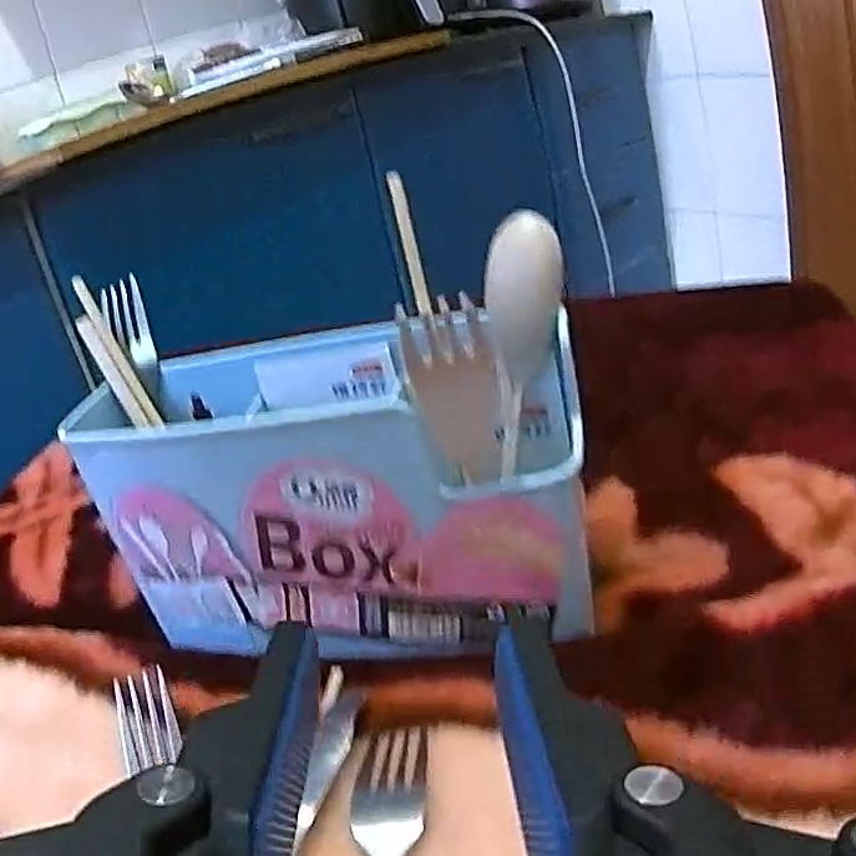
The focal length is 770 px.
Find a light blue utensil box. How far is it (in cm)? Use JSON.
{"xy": [350, 507], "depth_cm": 25.4}
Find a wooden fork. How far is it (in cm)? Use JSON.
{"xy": [450, 383], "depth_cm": 22.1}
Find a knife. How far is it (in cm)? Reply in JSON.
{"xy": [332, 763], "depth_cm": 24.0}
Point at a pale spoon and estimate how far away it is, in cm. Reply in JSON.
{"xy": [521, 295], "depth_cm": 26.2}
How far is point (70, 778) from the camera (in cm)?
25.7
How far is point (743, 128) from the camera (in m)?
1.31
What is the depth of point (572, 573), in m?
0.26
